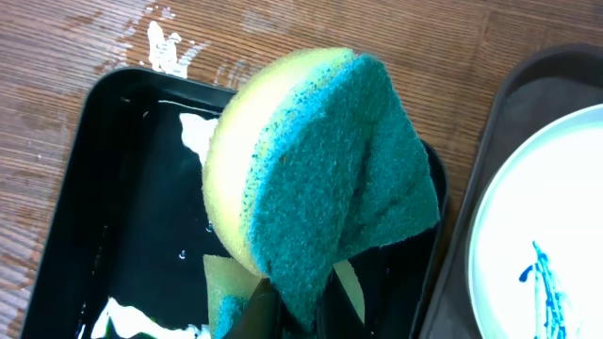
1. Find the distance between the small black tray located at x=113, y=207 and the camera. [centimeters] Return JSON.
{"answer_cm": 19.3}
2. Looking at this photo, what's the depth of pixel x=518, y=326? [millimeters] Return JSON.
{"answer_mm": 181}
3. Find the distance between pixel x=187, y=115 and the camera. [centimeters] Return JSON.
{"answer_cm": 19.5}
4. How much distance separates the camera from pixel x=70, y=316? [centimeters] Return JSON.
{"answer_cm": 18.5}
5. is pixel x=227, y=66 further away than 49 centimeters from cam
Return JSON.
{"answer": false}
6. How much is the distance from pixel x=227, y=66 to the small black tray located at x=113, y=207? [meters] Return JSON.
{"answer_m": 0.116}
